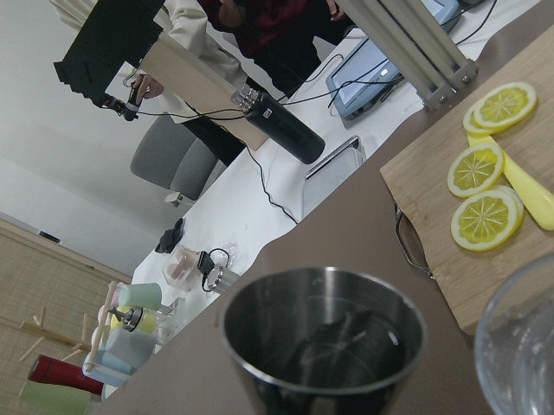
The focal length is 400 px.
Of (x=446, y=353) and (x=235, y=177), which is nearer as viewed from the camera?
(x=446, y=353)

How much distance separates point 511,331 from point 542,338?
1.5 centimetres

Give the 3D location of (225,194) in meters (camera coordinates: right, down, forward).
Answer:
(-0.159, -0.048, 1.229)

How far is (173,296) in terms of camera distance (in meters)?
1.129

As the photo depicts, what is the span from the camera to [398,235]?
0.447 metres

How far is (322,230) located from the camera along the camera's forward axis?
1.853 feet

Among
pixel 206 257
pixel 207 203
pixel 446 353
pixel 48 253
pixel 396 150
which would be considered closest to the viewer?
pixel 446 353

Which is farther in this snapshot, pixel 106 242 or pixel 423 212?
pixel 106 242

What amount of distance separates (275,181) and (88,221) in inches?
85.10

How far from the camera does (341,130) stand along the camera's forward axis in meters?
0.884

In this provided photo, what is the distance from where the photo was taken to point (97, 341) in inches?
34.66

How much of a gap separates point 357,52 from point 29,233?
69.96 inches

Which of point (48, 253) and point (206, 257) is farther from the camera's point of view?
point (48, 253)

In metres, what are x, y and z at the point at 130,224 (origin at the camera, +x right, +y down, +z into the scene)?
(-1.024, 0.101, 2.803)

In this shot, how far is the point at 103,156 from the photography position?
99.42 inches

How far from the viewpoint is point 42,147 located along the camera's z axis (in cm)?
243.3

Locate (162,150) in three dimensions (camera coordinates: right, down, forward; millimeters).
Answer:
(-653, -335, 2285)

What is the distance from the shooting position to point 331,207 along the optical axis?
0.576 metres

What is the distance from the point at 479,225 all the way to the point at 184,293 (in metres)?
0.870

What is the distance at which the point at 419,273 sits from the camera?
40.3 cm

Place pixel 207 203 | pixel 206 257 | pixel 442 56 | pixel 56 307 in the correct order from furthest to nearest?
pixel 56 307, pixel 207 203, pixel 206 257, pixel 442 56

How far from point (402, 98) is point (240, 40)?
973mm
